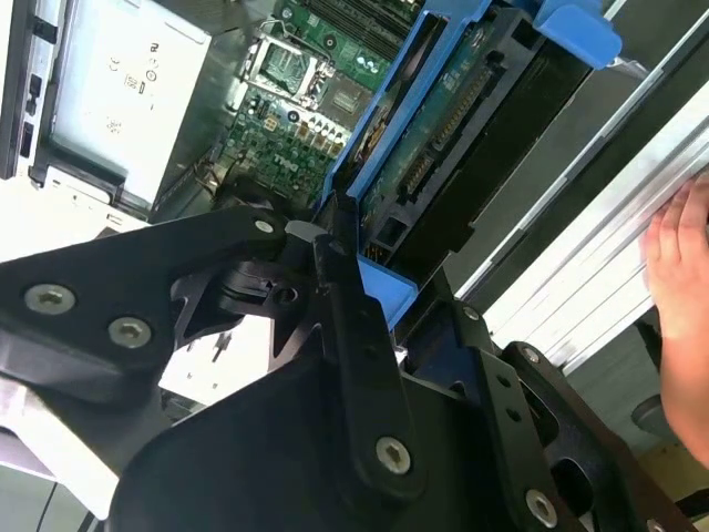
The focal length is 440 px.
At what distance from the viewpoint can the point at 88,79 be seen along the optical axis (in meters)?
0.277

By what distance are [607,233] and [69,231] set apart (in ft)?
1.737

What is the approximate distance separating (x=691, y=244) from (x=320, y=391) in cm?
50.2

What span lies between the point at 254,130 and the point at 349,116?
9.5 centimetres

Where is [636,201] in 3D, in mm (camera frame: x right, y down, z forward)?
(306, -68, 469)

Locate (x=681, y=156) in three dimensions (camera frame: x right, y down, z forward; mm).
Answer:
(334, -108, 440)

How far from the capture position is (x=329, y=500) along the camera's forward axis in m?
0.060

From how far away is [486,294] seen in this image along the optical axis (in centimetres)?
33.0

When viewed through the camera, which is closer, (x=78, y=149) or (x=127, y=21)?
(x=127, y=21)

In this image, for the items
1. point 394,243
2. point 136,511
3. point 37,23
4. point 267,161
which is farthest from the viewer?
point 267,161

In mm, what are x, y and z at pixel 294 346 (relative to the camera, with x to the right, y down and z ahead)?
(-13, 19, 100)

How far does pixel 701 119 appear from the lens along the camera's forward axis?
1.377 ft

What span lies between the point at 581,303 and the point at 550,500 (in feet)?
1.772

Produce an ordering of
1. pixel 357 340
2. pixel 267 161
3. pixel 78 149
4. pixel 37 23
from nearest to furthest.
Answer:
pixel 357 340 < pixel 37 23 < pixel 78 149 < pixel 267 161

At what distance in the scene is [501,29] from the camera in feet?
0.341

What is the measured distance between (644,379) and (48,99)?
7.084 feet

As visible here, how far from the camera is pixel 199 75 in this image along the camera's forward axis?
0.905 ft

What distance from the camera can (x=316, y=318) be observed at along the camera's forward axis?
0.304 feet

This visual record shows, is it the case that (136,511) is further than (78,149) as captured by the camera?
No

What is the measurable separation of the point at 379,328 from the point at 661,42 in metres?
0.298

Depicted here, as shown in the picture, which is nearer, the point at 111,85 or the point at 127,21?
the point at 127,21

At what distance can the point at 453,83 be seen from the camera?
0.384ft

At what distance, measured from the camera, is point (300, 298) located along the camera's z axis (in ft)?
0.353
